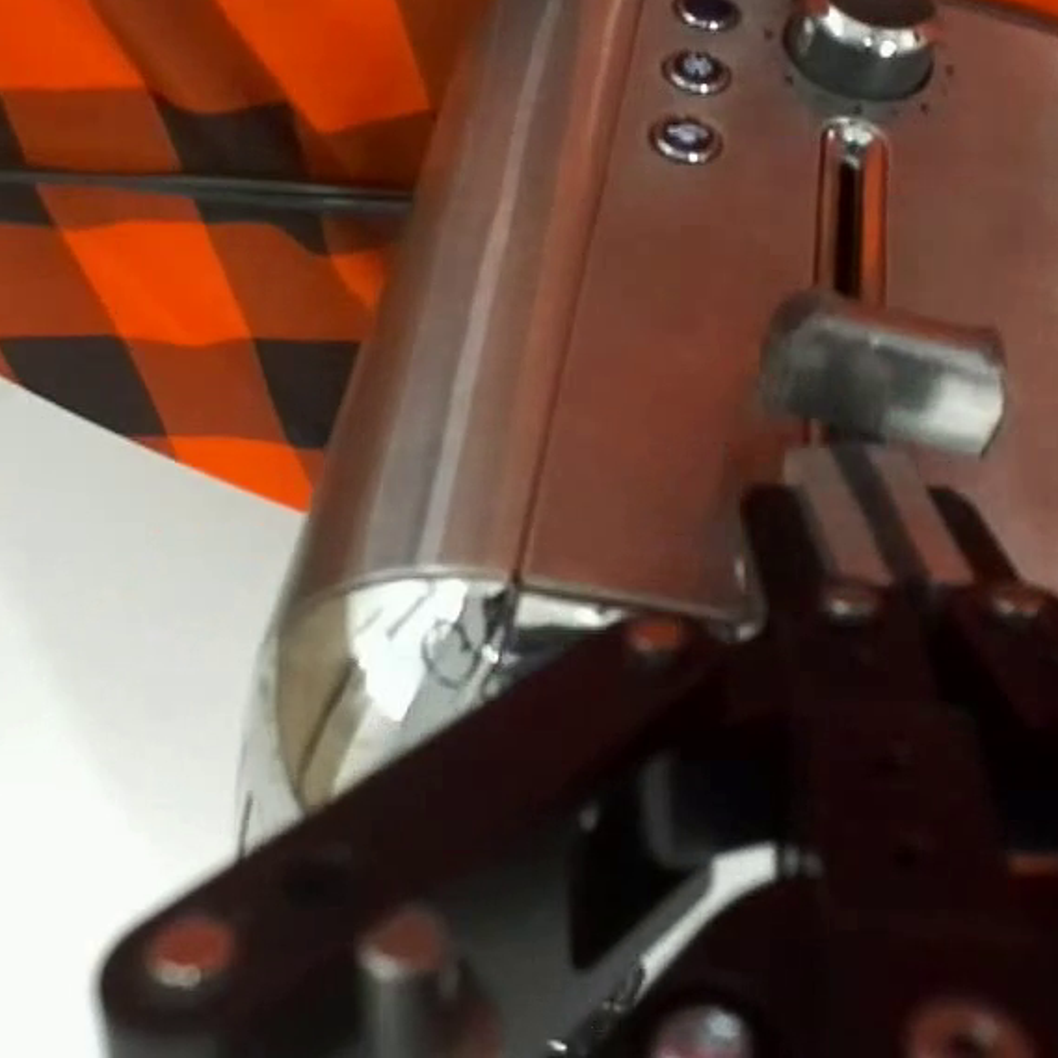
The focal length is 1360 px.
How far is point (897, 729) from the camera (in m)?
0.102
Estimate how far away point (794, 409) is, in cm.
18.8
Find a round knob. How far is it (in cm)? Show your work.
Pixel: (863, 26)
Endpoints: (787, 25), (932, 35)
Apparent size = √((932 − 787)² + (35 − 25)²) = 145 px
Real size ≈ 2.4 cm
Depth = focal length × real size / apparent size = 1360 × 2.4 / 145 = 22.5 cm
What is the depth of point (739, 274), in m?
0.207
